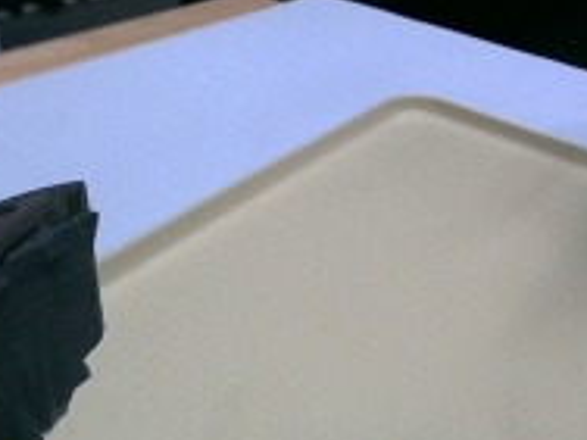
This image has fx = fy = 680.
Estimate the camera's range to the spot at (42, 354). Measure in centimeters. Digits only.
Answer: 7.9
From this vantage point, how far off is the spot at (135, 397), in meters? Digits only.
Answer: 0.260
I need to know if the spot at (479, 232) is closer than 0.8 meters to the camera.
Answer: yes
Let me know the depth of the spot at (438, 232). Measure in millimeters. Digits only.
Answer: 359
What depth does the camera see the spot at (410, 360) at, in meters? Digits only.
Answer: 0.280
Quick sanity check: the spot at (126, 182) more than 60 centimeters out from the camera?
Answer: no
